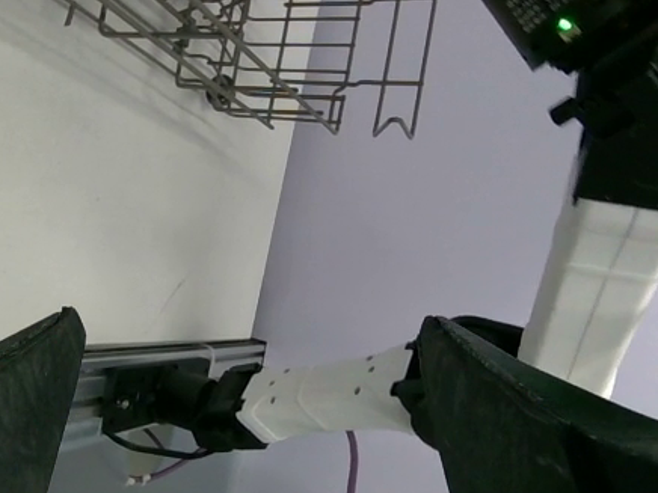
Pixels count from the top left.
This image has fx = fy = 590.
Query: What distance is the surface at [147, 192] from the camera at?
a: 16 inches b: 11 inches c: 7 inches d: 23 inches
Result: d
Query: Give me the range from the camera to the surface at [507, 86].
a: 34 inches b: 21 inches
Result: a
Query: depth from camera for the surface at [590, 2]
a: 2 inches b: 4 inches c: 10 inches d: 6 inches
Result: c
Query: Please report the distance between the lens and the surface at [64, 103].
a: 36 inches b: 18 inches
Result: b
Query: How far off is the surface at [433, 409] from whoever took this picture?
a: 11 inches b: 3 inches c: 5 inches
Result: c
